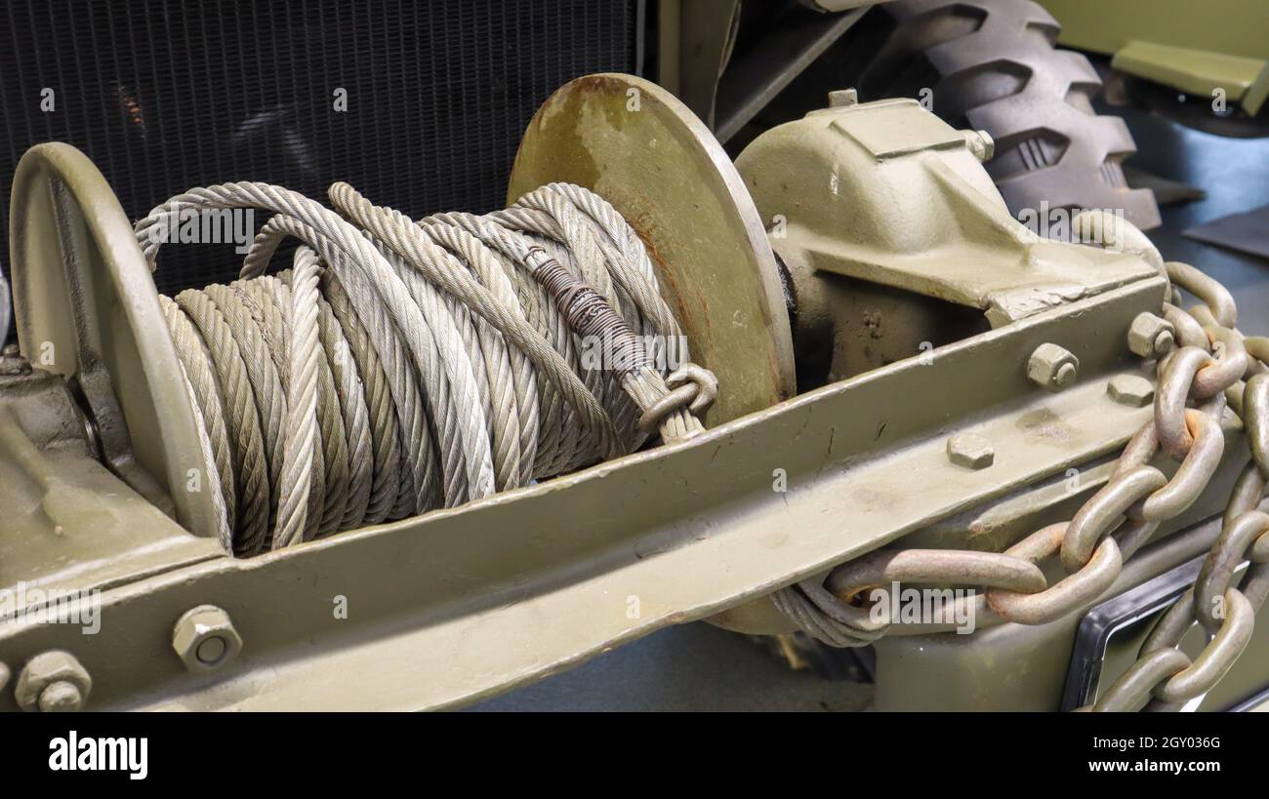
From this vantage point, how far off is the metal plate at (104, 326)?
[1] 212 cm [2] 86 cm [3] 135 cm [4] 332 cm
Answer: [2]
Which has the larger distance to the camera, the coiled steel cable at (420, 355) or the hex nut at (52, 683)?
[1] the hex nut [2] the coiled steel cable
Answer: [2]
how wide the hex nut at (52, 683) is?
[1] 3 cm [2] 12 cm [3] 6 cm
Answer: [1]
